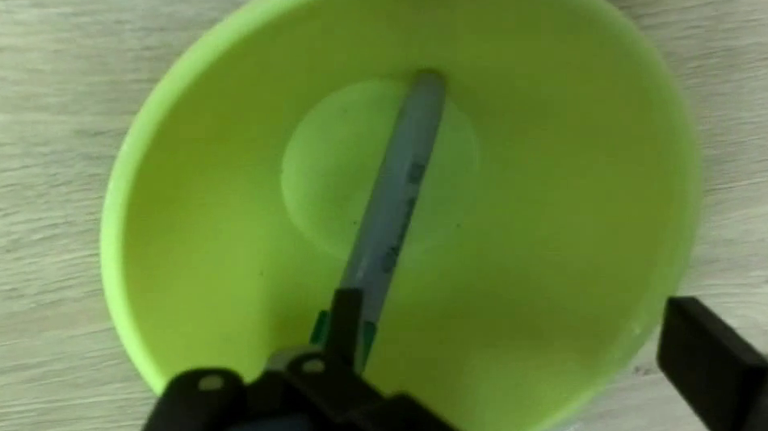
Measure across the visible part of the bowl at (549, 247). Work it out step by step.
Actual size ≈ 15.5 cm
Edge pixels: (123, 143), (692, 238)
Apparent size = sqrt((692 - 123)^2 + (238 - 143)^2) = 577 px
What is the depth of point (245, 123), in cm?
18.0
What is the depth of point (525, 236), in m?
0.23
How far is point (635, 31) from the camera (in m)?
0.15
